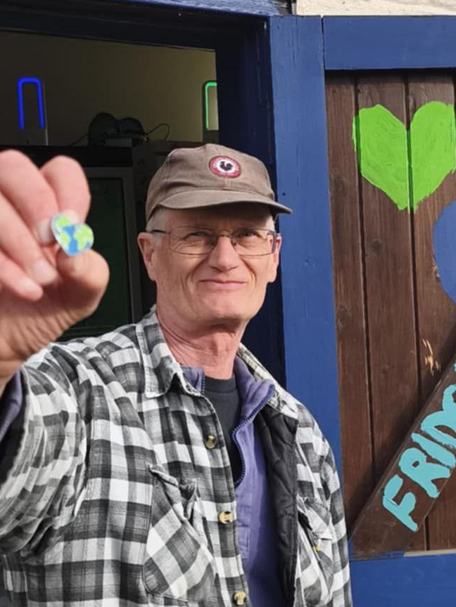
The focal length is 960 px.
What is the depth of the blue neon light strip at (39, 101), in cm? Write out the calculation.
Edges: (22, 77), (24, 129)
True size ~ 22.8 cm
Size in pixels = sqrt((24 - 22)**2 + (129 - 77)**2) = 52 px
Depth = focal length * true size / size in pixels = 960 * 22.8 / 52 = 420.9 cm
